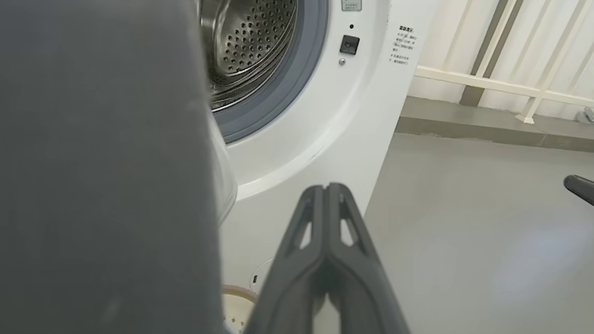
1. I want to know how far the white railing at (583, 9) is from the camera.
~117.5 cm
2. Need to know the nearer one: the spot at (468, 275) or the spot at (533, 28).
the spot at (468, 275)
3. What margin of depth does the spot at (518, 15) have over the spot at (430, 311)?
~49.7 cm
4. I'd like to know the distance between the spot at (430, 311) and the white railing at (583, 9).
~115.1 cm
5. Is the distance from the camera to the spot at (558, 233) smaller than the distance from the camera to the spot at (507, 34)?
yes
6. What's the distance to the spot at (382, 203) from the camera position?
~97.9 cm
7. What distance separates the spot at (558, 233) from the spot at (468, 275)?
~40.2 cm
